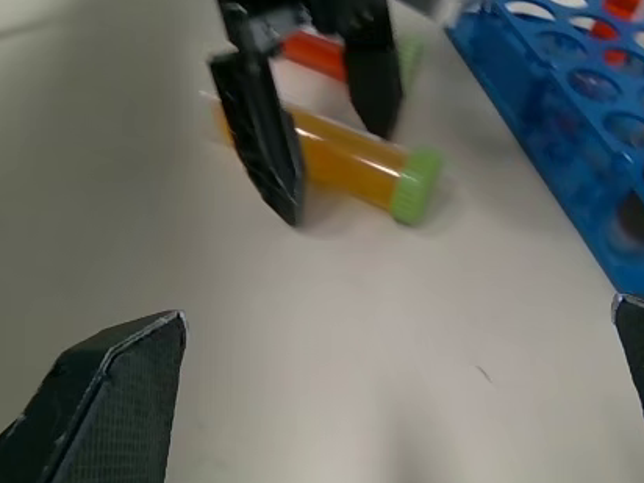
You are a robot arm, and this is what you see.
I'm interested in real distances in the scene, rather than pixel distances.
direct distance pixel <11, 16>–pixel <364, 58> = 20cm
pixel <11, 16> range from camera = 35cm
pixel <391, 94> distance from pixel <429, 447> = 17cm
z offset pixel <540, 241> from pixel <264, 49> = 5cm
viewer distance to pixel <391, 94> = 30cm
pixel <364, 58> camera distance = 29cm
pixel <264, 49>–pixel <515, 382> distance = 15cm
